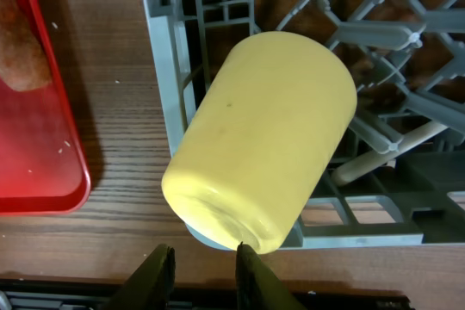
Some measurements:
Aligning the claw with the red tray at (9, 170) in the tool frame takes 201 millimetres to the left and 63 millimetres down.
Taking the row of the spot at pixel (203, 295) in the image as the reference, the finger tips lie above it.
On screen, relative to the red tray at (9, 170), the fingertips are lower.
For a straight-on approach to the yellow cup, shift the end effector 23 millimetres to the right and 34 millimetres up.
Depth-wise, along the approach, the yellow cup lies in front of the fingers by 29 millimetres.
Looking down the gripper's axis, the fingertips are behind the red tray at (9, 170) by 180 millimetres.
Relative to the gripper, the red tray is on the left.
